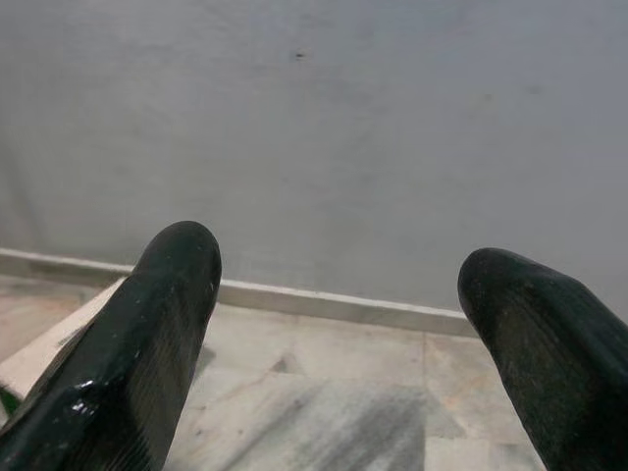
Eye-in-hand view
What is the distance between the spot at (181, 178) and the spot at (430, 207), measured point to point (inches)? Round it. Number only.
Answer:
21
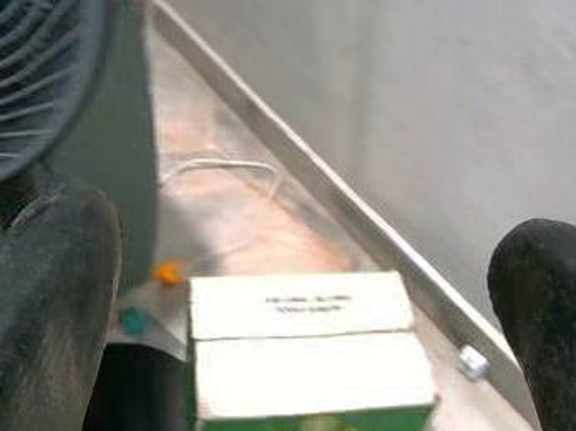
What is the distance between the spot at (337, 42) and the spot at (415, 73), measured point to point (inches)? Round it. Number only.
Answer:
7
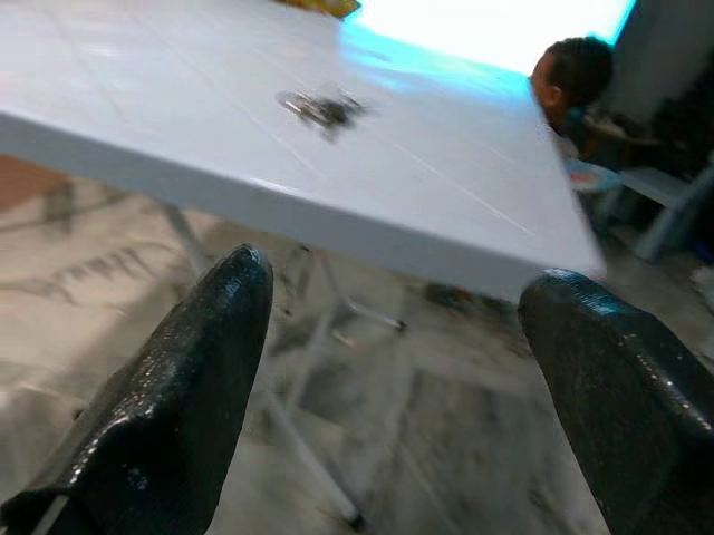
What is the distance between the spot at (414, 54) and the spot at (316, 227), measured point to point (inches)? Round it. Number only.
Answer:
22
